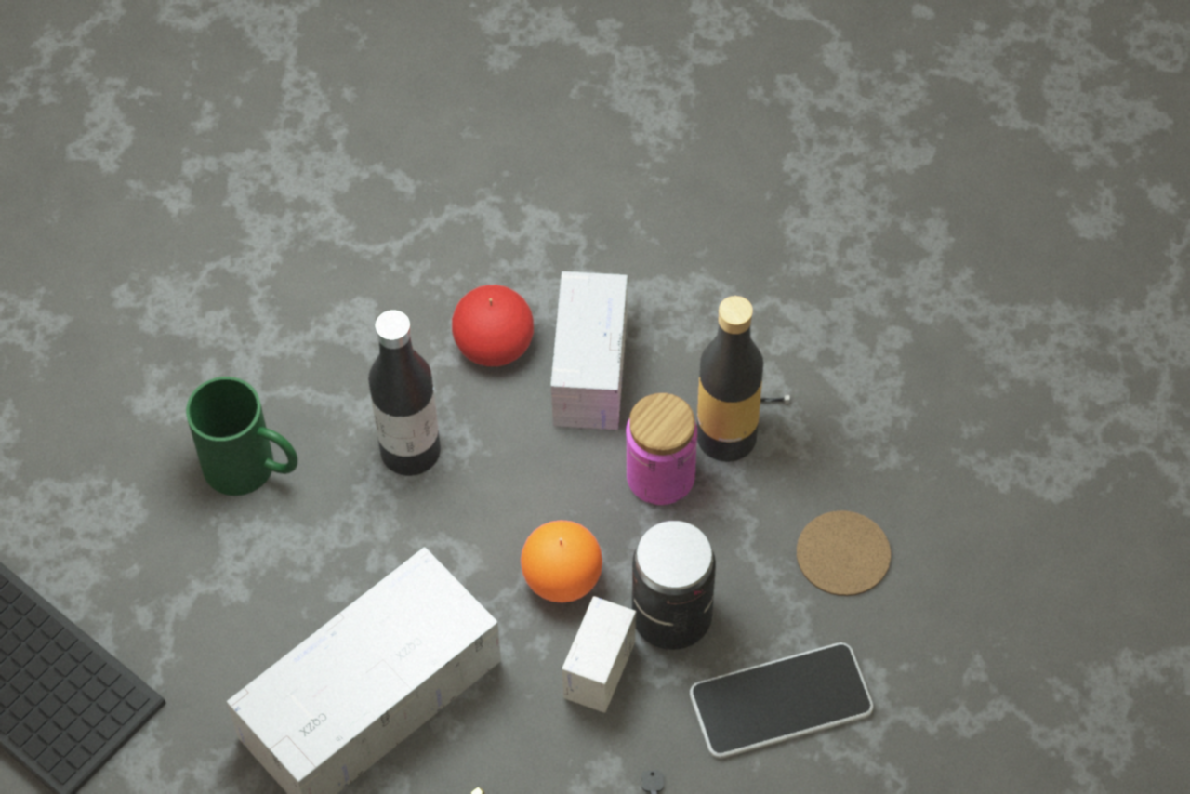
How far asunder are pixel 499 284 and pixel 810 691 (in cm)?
54.8

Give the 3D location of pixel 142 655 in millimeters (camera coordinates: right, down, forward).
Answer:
(-427, 245, 2430)

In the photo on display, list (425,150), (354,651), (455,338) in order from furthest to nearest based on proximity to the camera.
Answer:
(425,150) → (455,338) → (354,651)

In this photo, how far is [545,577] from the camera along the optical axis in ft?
7.889

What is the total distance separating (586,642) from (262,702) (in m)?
0.299

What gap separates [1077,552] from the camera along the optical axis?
8.127ft

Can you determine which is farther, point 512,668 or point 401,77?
point 401,77

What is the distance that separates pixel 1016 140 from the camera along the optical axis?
272.6 centimetres

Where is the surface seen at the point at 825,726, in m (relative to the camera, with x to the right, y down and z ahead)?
(0.213, 0.305, 2.380)

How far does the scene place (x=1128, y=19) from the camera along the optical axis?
2808 millimetres

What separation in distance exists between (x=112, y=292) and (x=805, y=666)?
32.02 inches

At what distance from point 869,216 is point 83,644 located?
2.997 ft

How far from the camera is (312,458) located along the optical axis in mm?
2537

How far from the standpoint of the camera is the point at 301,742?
229.2cm

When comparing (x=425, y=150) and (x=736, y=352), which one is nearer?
(x=736, y=352)

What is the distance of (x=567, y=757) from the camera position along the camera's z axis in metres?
2.374

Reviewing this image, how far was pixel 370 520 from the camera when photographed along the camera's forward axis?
8.208 ft

